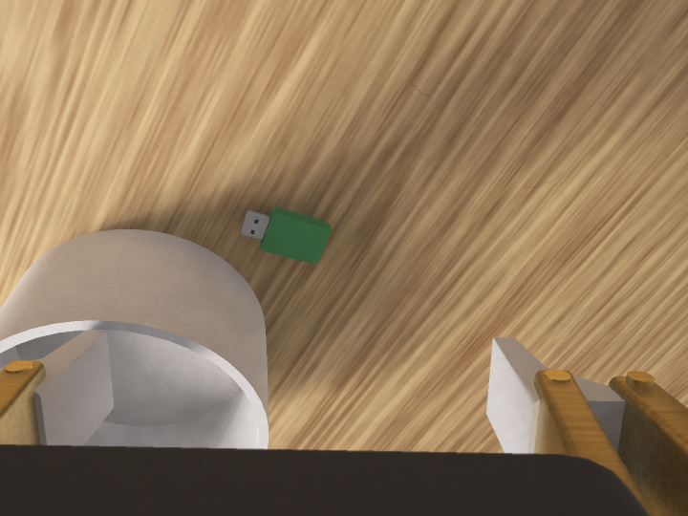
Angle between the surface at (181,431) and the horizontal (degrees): 89
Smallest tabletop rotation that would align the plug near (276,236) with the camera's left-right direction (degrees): 22
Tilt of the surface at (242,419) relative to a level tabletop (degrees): 89
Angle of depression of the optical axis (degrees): 57
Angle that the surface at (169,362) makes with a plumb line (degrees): 90
